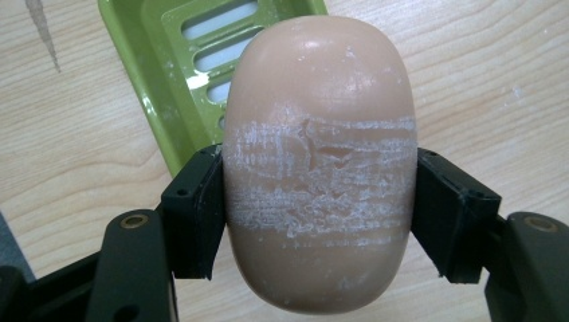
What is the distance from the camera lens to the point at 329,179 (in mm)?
65

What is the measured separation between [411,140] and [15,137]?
21.6 centimetres

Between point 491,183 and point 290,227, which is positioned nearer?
point 290,227

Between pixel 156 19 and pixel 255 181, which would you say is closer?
pixel 255 181

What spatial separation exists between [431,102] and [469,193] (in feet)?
0.381

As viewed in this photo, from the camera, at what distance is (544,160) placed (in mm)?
166

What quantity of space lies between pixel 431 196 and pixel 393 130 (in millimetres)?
21

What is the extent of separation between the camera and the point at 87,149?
0.171m

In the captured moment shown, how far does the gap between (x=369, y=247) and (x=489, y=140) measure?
138mm

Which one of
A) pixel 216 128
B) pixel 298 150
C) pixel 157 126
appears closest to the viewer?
pixel 298 150

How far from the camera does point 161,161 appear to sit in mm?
171

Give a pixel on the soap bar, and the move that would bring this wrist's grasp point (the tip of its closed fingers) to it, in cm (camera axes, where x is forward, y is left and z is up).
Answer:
(318,168), offset (-4.9, 0.2, 0.6)

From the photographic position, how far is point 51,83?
16.7 centimetres

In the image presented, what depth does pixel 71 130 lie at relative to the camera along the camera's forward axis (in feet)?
0.558

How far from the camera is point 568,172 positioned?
6.54 inches

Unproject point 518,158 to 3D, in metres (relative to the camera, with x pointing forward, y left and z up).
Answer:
(0.166, -0.134, 0.001)

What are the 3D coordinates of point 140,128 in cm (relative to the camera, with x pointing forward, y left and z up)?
(16.9, 8.4, 1.9)

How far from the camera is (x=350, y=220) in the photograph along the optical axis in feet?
0.223
